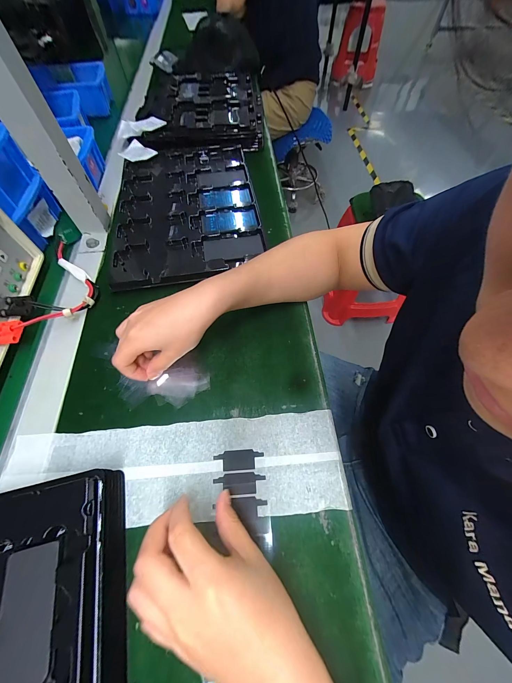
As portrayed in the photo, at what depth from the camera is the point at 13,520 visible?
194 mm

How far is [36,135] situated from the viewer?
0.956 ft

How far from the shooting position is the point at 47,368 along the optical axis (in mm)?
307

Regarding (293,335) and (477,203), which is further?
(293,335)

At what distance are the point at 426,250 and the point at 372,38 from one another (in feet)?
8.21

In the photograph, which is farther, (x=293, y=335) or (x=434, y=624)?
(x=434, y=624)

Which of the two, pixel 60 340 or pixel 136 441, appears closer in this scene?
pixel 136 441

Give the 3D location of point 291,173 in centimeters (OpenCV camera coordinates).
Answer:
(19.5, -92.8, 141.2)

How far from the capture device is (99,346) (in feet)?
1.07

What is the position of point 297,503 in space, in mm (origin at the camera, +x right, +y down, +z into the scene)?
(39, 153, 242)

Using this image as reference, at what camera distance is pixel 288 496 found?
0.804ft

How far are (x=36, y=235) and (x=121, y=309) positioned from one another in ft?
0.59

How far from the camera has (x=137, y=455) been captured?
0.26 m

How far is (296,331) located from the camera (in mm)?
331

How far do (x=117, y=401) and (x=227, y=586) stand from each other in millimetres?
211

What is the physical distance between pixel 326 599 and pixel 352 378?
0.37 metres

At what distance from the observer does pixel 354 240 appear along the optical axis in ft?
1.04

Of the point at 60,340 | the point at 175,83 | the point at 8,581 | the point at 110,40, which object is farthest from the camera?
the point at 110,40

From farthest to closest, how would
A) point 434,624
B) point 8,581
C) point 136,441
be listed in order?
point 434,624 → point 136,441 → point 8,581

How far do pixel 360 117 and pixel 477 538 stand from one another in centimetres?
255.6

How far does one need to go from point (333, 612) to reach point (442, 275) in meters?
0.30

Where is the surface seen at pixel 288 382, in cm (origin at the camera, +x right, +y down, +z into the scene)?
(3.8, 4.7, 29.9)

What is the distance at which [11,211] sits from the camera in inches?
13.16
